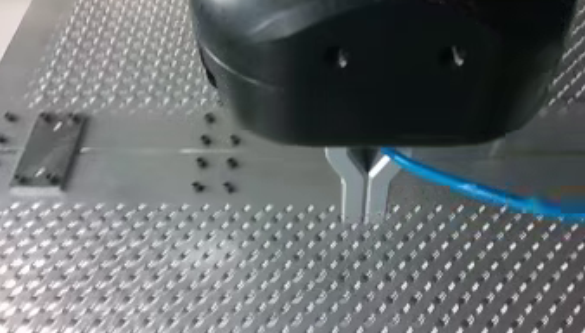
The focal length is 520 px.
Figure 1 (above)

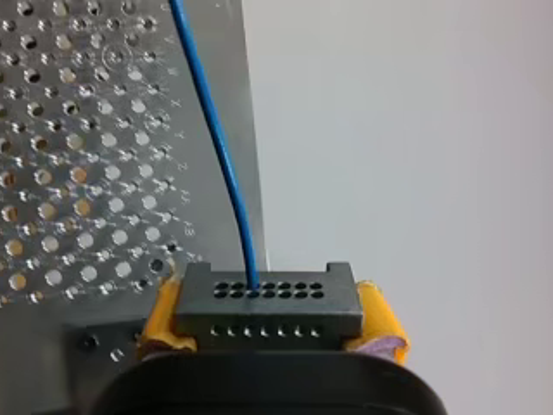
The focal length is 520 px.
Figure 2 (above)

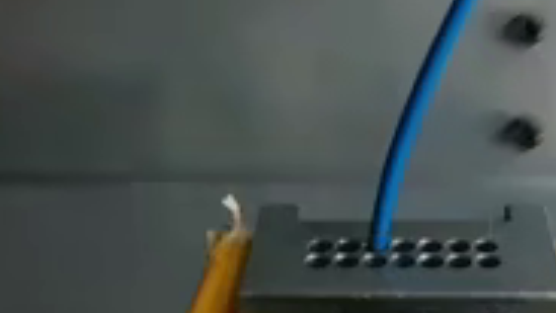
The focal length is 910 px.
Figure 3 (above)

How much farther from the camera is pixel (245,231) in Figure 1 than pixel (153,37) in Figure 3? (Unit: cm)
20.8 centimetres
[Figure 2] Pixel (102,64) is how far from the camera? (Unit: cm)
32.0 centimetres
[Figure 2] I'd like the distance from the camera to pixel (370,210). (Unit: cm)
38.0 centimetres
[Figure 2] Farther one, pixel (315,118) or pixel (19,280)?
Pixel (315,118)
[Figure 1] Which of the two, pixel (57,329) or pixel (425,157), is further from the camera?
Pixel (425,157)
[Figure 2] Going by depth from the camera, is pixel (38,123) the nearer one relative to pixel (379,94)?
Yes
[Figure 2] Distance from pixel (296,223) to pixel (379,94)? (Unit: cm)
11.1 centimetres
